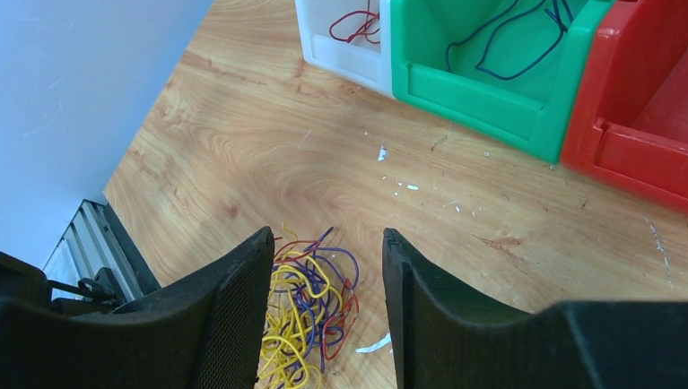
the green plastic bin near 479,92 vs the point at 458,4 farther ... The point at 458,4.
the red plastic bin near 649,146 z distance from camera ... 6.1 inches.
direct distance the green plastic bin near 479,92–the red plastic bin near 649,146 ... 3.3 inches.
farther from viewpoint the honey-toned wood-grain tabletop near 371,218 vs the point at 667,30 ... The honey-toned wood-grain tabletop near 371,218.
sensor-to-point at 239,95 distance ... 18.2 inches.
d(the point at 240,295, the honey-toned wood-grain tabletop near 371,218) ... 7.5 inches.
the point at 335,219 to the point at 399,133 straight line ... 3.3 inches.
